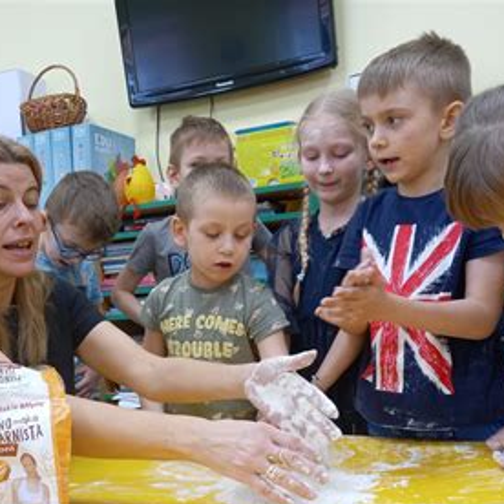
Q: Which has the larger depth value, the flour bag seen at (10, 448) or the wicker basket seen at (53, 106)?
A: wicker basket
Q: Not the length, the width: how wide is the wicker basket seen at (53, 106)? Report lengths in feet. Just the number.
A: 0.6
